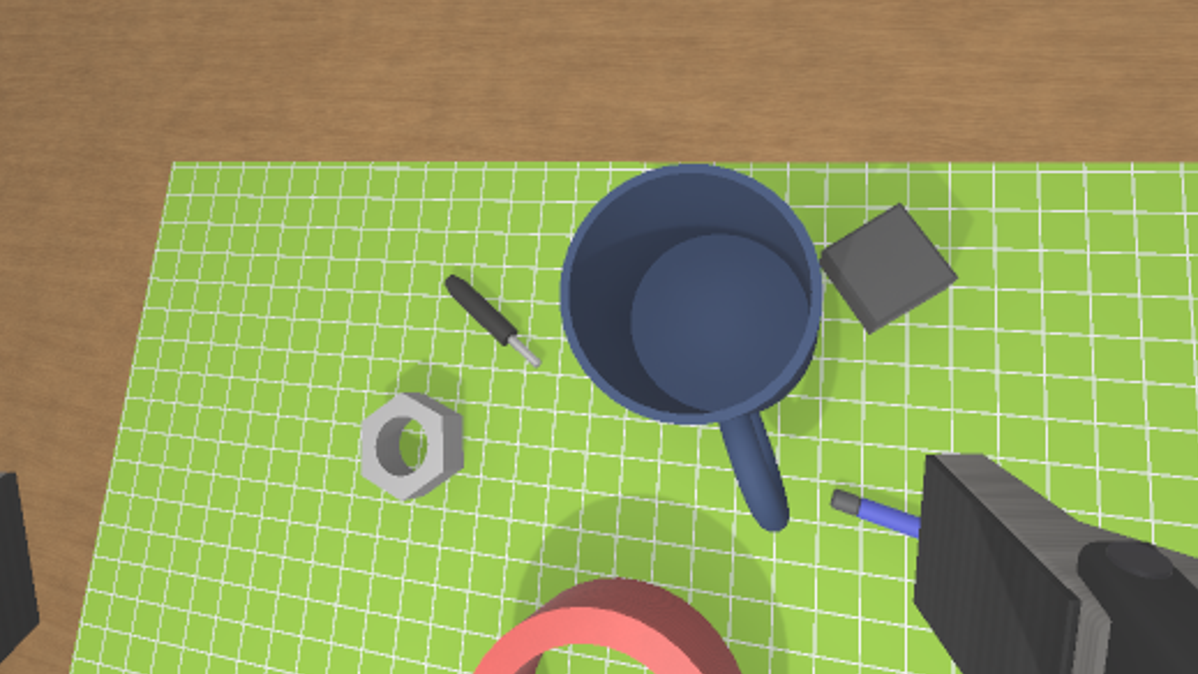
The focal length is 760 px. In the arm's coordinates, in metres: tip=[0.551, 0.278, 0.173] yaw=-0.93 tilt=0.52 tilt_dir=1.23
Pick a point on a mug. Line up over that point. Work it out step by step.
Mug: pixel (698, 310)
Spot straight below the gripper: (709, 444)
Offset right in the picture ~ -0.001 m
Offset up in the picture ~ 0.053 m
Picture right, in the arm's axes = (cos(yaw), sin(yaw)) = (cos(-0.93), sin(-0.93)) = (0.598, -0.802)
Picture up, in the arm's axes = (-sin(yaw), cos(yaw)) = (0.802, 0.598)
Move = offset right * picture right + offset up * picture up = -0.001 * (0.598, -0.802) + 0.053 * (0.802, 0.598) = (0.042, 0.032) m
Goal = tip + move = (0.551, 0.278) + (0.042, 0.032) = (0.593, 0.310) m
Length of the move = sqrt(0.042**2 + 0.032**2) = 0.053 m
Lined up already (within 0.02 m)? 0.053 >= 0.02, so no
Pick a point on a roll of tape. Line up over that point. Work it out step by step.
Roll of tape: pixel (626, 626)
Spot straight below the gripper: (709, 444)
Offset right in the picture ~ -0.026 m
Offset up in the picture ~ -0.057 m
Picture right, in the arm's axes = (cos(yaw), sin(yaw)) = (cos(-0.93), sin(-0.93)) = (0.598, -0.802)
Picture up, in the arm's axes = (-sin(yaw), cos(yaw)) = (0.802, 0.598)
Move = offset right * picture right + offset up * picture up = -0.026 * (0.598, -0.802) + (-0.057) * (0.802, 0.598) = (-0.061, -0.013) m
Goal = tip + move = (0.551, 0.278) + (-0.061, -0.013) = (0.490, 0.265) m
Length of the move = sqrt((-0.061)**2 + (-0.013)**2) = 0.062 m
Lined up already (within 0.02 m)? 0.062 >= 0.02, so no
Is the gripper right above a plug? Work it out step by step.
Plug: pixel (488, 317)
Spot straight below the gripper: (709, 444)
Offset right in the picture ~ -0.093 m
Offset up in the picture ~ 0.054 m
Picture right, in the arm's axes = (cos(yaw), sin(yaw)) = (cos(-0.93), sin(-0.93)) = (0.598, -0.802)
Picture up, in the arm's axes = (-sin(yaw), cos(yaw)) = (0.802, 0.598)
Move = offset right * picture right + offset up * picture up = -0.093 * (0.598, -0.802) + 0.054 * (0.802, 0.598) = (-0.012, 0.107) m
Goal = tip + move = (0.551, 0.278) + (-0.012, 0.107) = (0.539, 0.385) m
Length of the move = sqrt((-0.012)**2 + 0.107**2) = 0.108 m
Lined up (within 0.02 m)? 0.108 >= 0.02, so no
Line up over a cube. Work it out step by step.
Cube: pixel (885, 268)
Spot straight below the gripper: (709, 444)
Offset right in the picture ~ 0.069 m
Offset up in the picture ~ 0.061 m
Picture right, in the arm's axes = (cos(yaw), sin(yaw)) = (cos(-0.93), sin(-0.93)) = (0.598, -0.802)
Picture up, in the arm's axes = (-sin(yaw), cos(yaw)) = (0.802, 0.598)
Move = offset right * picture right + offset up * picture up = 0.069 * (0.598, -0.802) + 0.061 * (0.802, 0.598) = (0.090, -0.019) m
Goal = tip + move = (0.551, 0.278) + (0.090, -0.019) = (0.641, 0.259) m
Length of the move = sqrt(0.090**2 + (-0.019)**2) = 0.092 m
Lined up already (within 0.02 m)? 0.092 >= 0.02, so no
